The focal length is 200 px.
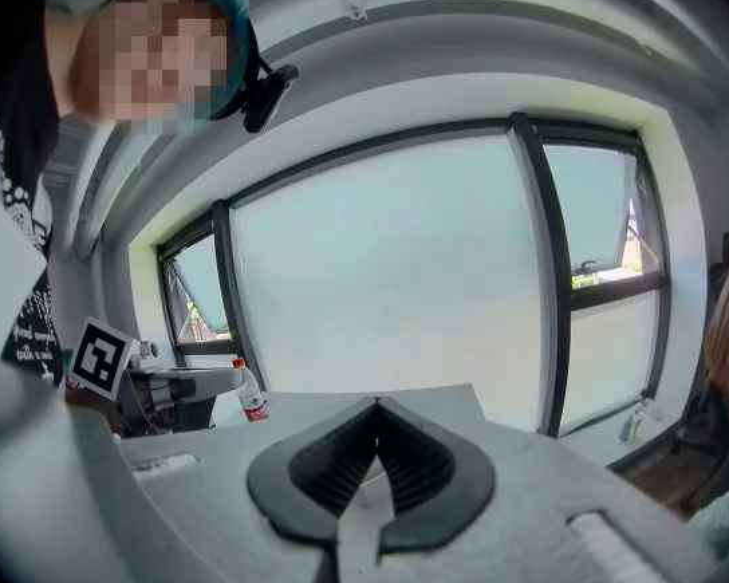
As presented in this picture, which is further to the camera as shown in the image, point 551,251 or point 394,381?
point 394,381

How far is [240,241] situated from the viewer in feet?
3.761

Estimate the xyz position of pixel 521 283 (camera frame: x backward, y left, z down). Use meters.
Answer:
(-0.781, -0.725, -0.040)

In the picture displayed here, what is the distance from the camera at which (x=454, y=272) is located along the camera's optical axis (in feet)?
2.817

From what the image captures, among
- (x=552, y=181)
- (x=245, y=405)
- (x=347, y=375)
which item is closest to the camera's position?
(x=245, y=405)

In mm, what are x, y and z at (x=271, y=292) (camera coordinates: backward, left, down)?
(-1113, 534, 7)

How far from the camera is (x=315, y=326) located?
3.476 ft

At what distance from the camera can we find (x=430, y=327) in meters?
0.908

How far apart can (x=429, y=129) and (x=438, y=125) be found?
0.050 meters

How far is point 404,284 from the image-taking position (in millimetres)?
922

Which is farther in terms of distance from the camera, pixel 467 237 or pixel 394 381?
pixel 394 381

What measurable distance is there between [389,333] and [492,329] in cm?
49.6

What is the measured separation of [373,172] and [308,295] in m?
0.704

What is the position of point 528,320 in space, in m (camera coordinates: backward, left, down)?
(-0.784, -0.777, 0.139)

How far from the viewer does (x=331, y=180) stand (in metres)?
0.964

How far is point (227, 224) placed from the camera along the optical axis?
1.100 meters

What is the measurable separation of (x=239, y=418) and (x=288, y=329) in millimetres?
582

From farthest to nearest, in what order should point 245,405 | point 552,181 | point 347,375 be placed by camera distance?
point 347,375 → point 552,181 → point 245,405

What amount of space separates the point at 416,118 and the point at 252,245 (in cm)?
108.5

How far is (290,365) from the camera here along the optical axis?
1134 mm

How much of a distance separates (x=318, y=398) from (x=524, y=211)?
46.81 inches

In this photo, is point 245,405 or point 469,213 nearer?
point 245,405

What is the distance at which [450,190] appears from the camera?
830 mm
